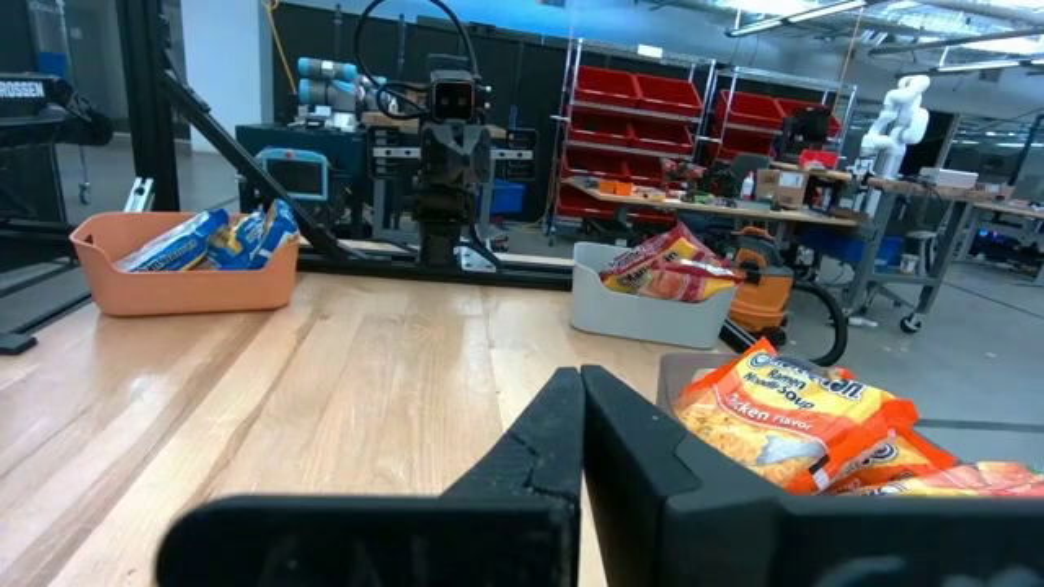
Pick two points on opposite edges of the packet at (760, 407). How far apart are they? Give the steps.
Actual span ≈ 11.3 cm
Endpoints: (699, 381), (866, 453)
Span in the image = √((866 − 699)² + (453 − 381)²) = 182 px
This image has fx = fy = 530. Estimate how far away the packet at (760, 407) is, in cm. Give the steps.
Depth = focal length × actual span / span in the image = 530 × 11.3 / 182 = 32.9 cm
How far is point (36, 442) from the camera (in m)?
0.341
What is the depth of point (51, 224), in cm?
72.2
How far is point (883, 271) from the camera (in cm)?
340.0
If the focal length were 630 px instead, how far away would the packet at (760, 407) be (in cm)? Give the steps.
Depth = focal length × actual span / span in the image = 630 × 11.3 / 182 = 39.1 cm
